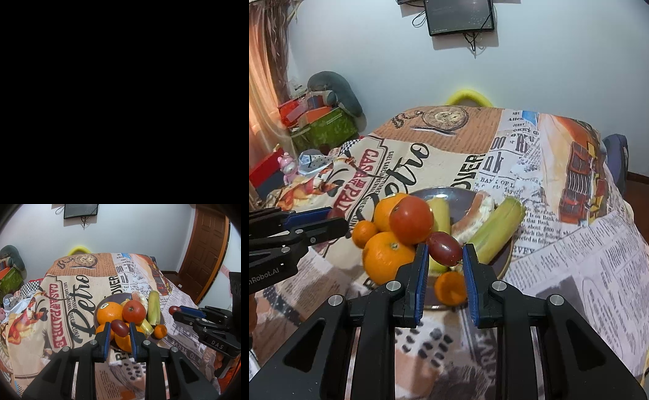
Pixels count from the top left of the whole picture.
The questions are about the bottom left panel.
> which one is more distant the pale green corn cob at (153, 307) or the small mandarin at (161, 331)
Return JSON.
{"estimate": "pale green corn cob"}
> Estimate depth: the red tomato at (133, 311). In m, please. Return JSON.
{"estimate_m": 0.173}
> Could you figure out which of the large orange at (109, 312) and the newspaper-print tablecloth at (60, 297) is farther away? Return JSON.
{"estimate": "newspaper-print tablecloth"}
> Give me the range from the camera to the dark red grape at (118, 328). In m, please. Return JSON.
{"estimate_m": 0.115}
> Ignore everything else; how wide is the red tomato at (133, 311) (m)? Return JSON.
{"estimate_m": 0.049}
